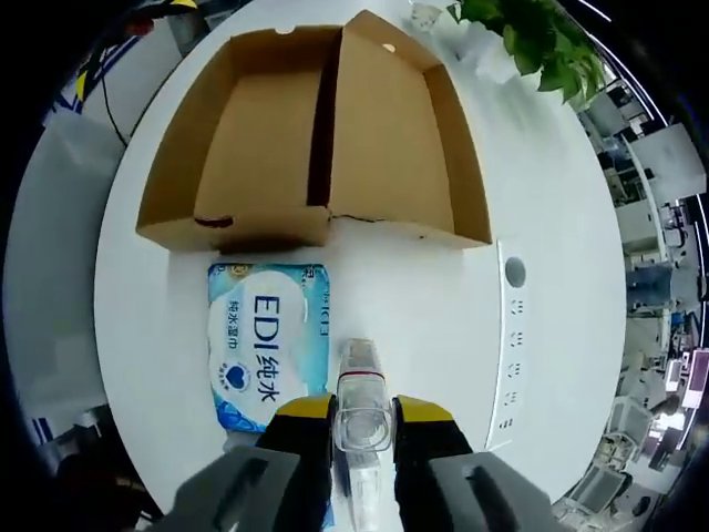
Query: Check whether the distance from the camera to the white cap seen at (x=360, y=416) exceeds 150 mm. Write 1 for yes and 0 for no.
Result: 0
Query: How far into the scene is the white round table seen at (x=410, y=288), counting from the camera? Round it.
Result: 23 cm
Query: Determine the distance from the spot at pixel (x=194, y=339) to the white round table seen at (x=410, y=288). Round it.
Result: 23 cm
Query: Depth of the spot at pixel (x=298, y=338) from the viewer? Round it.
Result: 15 cm
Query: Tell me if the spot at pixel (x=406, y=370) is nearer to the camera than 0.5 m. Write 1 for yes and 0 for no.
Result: 1
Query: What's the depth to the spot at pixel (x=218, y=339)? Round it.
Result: 14 cm
